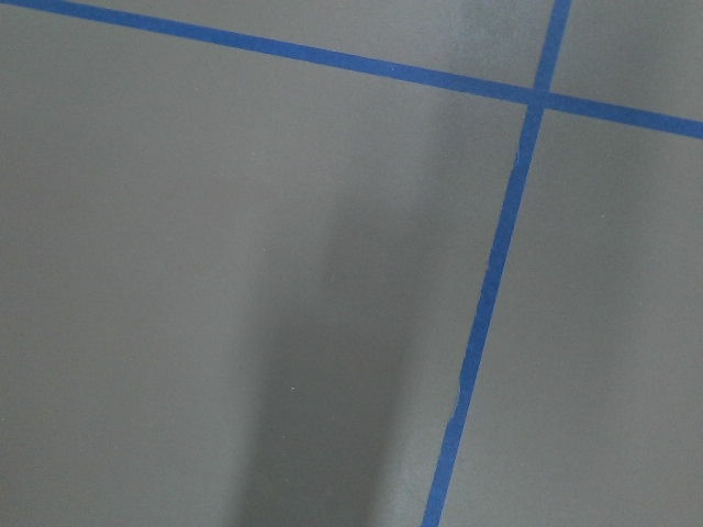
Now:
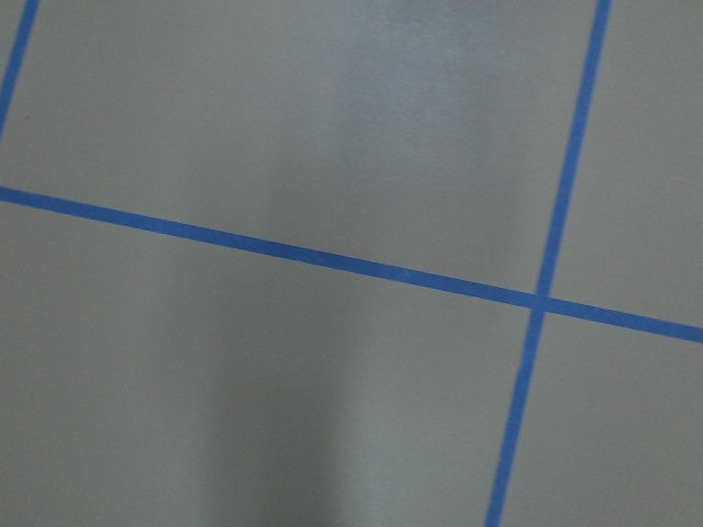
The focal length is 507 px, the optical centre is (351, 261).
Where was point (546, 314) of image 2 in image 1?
[545, 111]
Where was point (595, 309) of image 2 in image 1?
[603, 105]
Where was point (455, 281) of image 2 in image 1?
[445, 76]
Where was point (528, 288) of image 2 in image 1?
[527, 83]
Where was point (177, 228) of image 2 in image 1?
[165, 26]
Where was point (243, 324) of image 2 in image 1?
[224, 121]
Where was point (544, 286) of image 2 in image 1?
[543, 80]
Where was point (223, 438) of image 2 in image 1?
[200, 234]
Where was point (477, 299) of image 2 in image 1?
[469, 94]
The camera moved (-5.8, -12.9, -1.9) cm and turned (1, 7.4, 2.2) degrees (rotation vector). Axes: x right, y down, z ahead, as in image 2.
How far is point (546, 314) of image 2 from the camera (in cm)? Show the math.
In image 1: (545, 111)
Lens distortion: small
With the camera's turn undone = (545, 111) rotated by (-1, -7.4, -2.2) degrees = (467, 120)
Disparity in y = 120 − 314 = -194 px
Pixels from centre = 120 − 261 = -141 px
Depth = (focal length × move down − pixels from centre × move ahead) ÷ disparity = (507 × (-12.9) − (-141) × (-1.9)) ÷ (-194) = (-6540.3 − 267.9) ÷ (-194) = -6808.2 ÷ (-194) = 35.1 cm
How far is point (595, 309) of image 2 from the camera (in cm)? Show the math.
In image 1: (603, 105)
Lens distortion: small
With the camera's turn undone = (603, 105) rotated by (-1, -7.4, -2.2) degrees = (519, 115)
Disparity in y = 115 − 309 = -194 px
Pixels from centre = 115 − 261 = -146 px
Depth = (focal length × move down − pixels from centre × move ahead) ÷ disparity = (507 × (-12.9) − (-146) × (-1.9)) ÷ (-194) = (-6540.3 − 277.4) ÷ (-194) = -6817.7 ÷ (-194) = 35.1 cm
